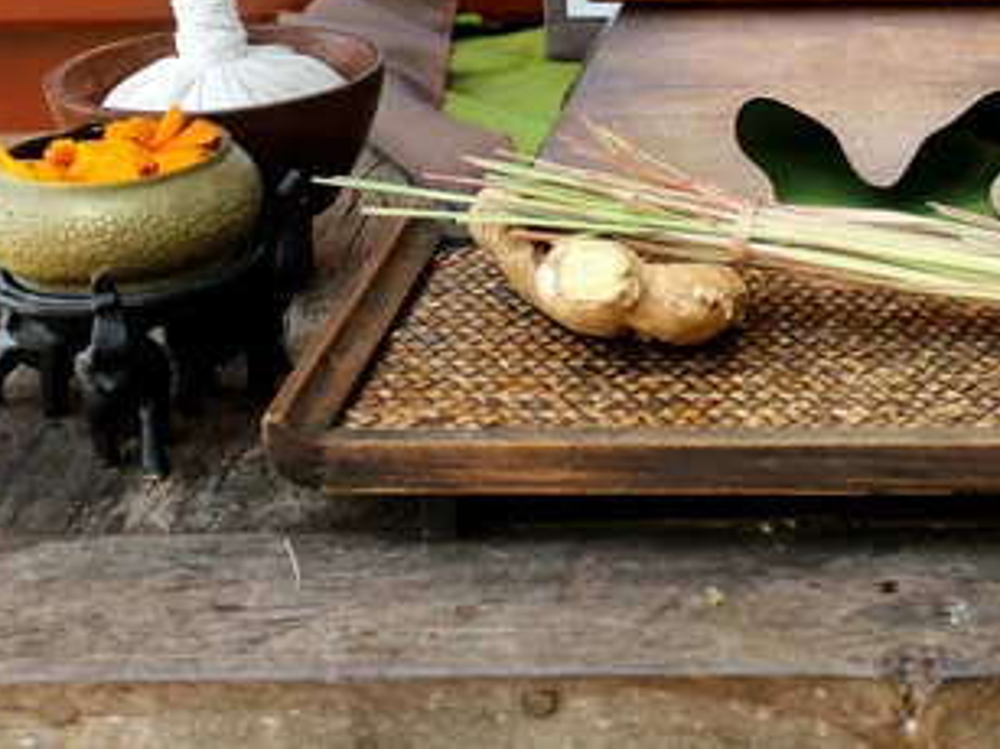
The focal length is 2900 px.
Q: Please report the distance between the lens and the green stone bowl at [115, 223]. Roughly is fine.
A: About 112 cm.
Q: At what distance from the camera does the wooden bowl at [262, 125] appear? Roughly is fine.
A: About 127 cm.
Q: The lemongrass bundle at [910, 252] — depth? Roughly is fine.
A: About 115 cm.
